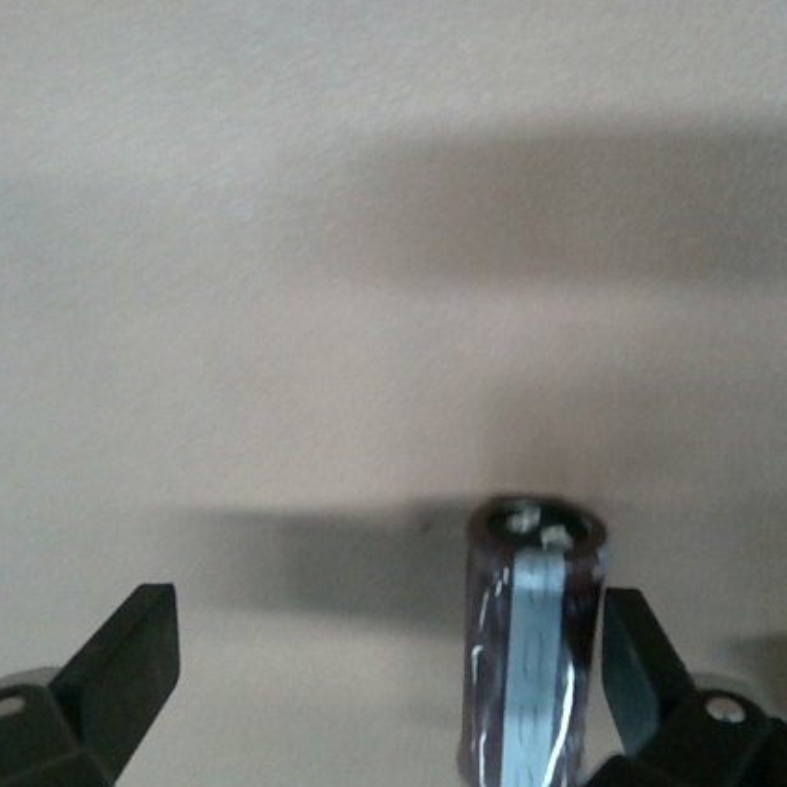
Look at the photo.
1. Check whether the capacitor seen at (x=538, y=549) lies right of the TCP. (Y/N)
Y
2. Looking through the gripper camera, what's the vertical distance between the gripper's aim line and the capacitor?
Up 1.1 inches
